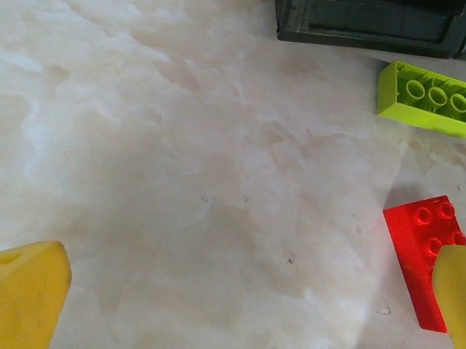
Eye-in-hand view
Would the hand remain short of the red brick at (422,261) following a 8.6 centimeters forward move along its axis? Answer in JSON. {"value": false}
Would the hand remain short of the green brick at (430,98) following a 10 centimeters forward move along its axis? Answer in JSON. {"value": true}
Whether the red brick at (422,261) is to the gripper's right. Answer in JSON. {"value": true}
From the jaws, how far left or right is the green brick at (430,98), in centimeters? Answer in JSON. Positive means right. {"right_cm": 11.0}
